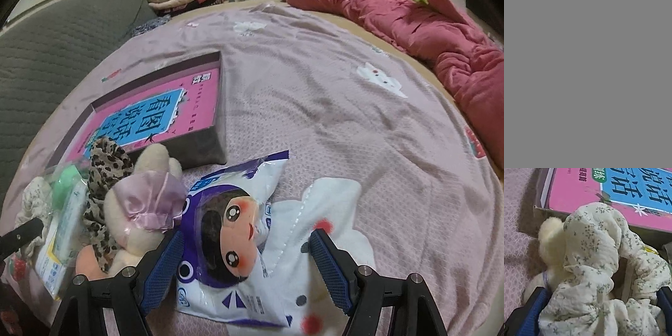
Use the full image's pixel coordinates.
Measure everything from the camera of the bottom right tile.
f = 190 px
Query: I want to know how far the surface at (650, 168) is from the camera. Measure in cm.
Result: about 27.0 cm
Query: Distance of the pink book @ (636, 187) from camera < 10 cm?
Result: no
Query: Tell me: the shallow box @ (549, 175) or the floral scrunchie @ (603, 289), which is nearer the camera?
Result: the floral scrunchie
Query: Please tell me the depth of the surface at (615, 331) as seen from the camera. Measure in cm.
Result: about 8.4 cm
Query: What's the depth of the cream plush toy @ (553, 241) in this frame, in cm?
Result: about 12.7 cm
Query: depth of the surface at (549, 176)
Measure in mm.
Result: about 178 mm
